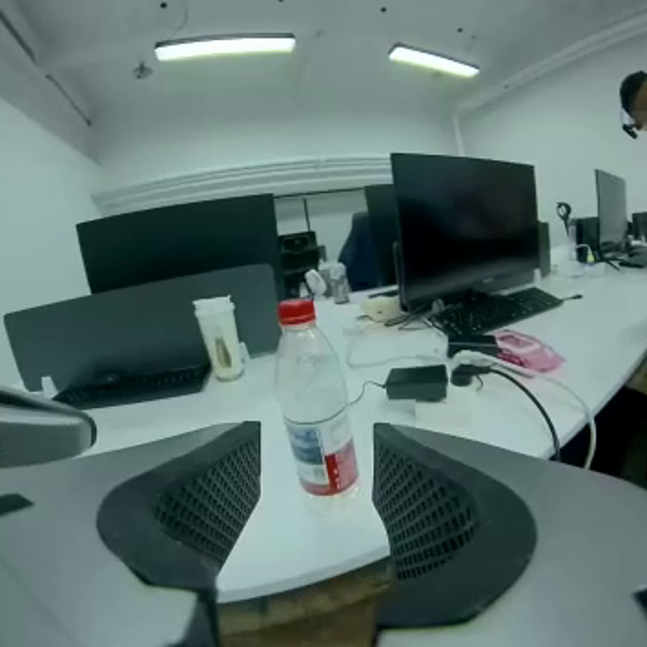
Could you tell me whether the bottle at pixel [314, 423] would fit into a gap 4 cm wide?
Nope
